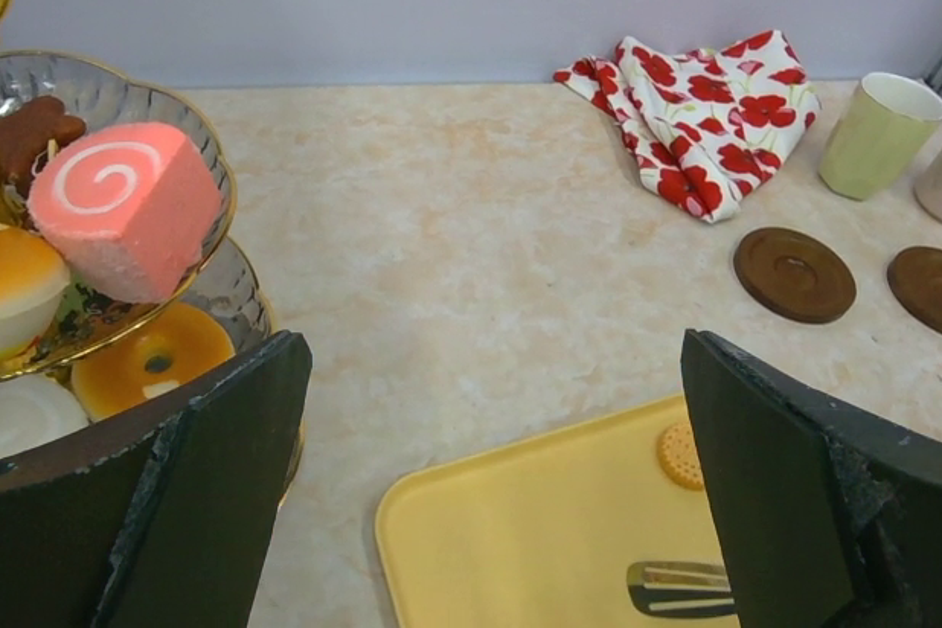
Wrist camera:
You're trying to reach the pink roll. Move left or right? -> Left
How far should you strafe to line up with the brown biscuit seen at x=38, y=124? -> Left 0.169m
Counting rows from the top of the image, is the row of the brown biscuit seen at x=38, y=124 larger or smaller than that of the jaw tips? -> Smaller
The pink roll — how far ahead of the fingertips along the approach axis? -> 0.071m
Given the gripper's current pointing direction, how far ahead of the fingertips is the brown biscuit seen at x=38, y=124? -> 0.114m
